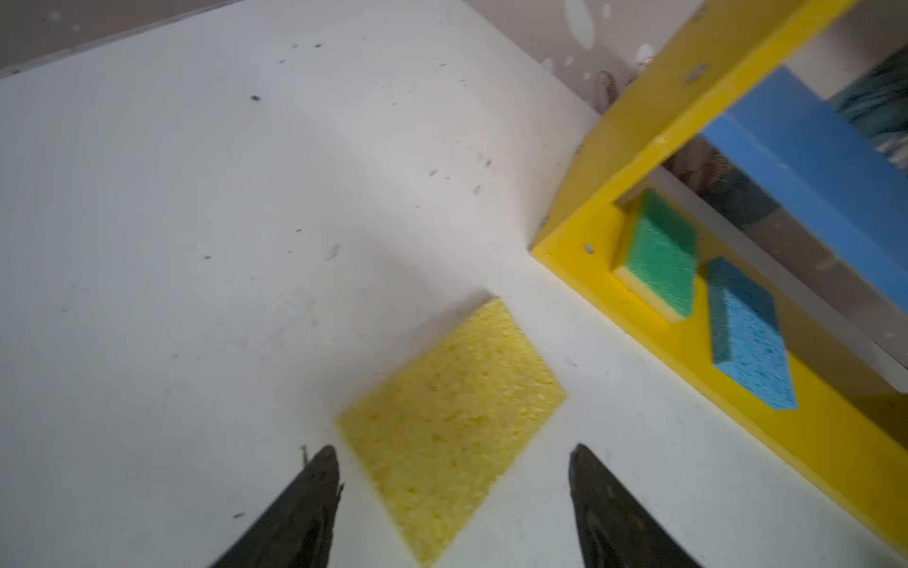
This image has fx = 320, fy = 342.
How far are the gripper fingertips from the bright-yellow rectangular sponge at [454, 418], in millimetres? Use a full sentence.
The bright-yellow rectangular sponge at [454, 418] lies roughly 81 millimetres from the fingertips.
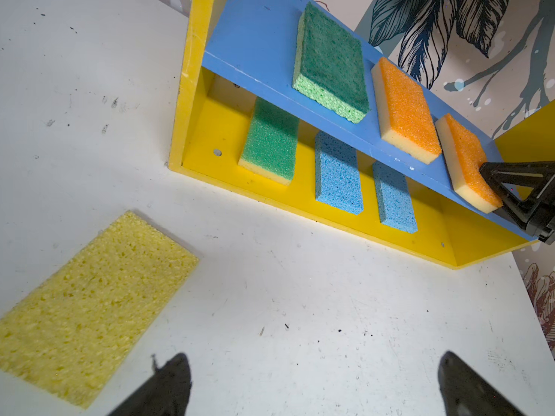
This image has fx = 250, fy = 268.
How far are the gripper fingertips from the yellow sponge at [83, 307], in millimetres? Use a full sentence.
The yellow sponge at [83, 307] lies roughly 192 millimetres from the fingertips.
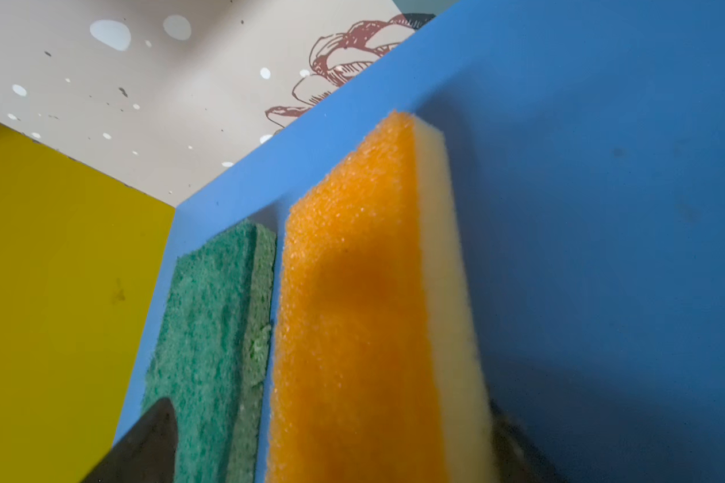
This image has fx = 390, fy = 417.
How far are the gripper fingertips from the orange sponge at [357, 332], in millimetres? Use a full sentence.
The orange sponge at [357, 332] lies roughly 22 millimetres from the fingertips.
